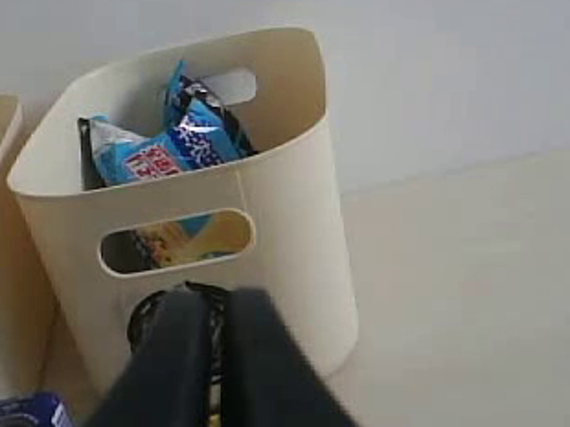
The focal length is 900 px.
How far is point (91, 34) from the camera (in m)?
0.658
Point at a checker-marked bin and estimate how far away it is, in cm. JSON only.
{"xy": [282, 190], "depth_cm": 44.1}
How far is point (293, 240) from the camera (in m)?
0.454
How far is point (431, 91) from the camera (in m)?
0.670
